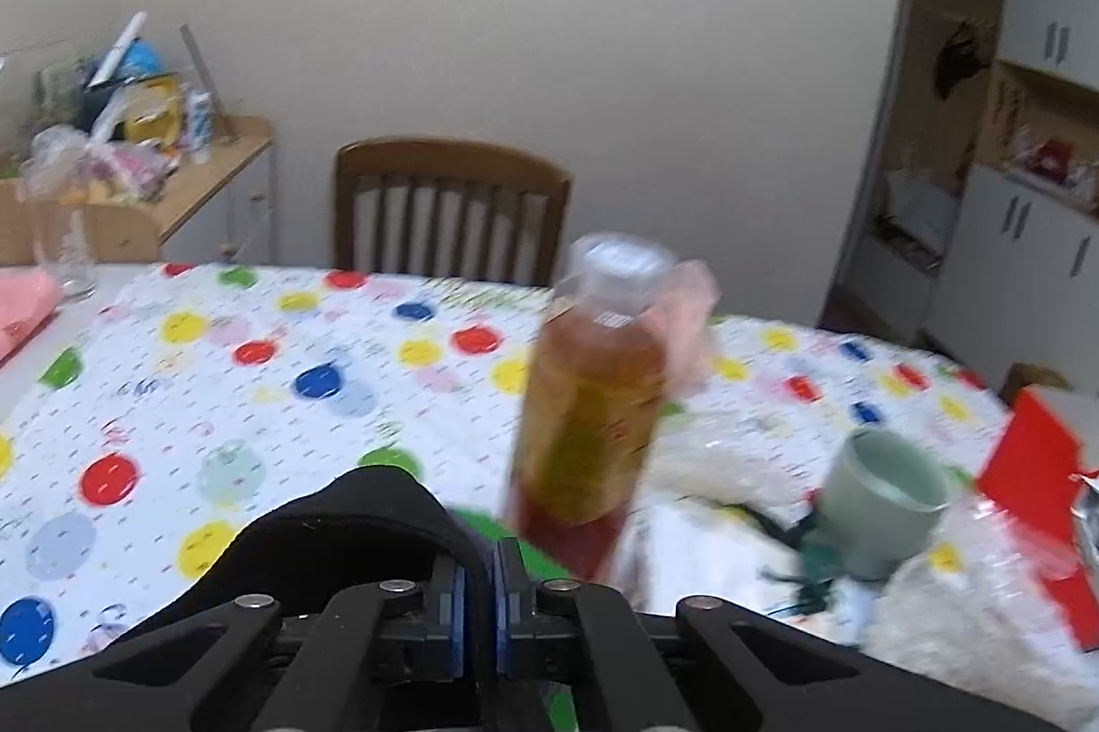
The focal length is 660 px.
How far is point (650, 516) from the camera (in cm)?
32.2
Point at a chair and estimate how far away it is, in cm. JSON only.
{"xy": [451, 209], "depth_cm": 123.9}
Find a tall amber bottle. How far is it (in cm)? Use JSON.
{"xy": [591, 410], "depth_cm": 26.9}
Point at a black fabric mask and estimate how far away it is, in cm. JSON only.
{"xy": [343, 523], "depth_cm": 13.7}
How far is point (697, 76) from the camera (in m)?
1.13
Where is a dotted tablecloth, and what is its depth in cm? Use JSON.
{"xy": [273, 373], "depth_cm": 49.0}
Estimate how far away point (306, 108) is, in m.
1.12
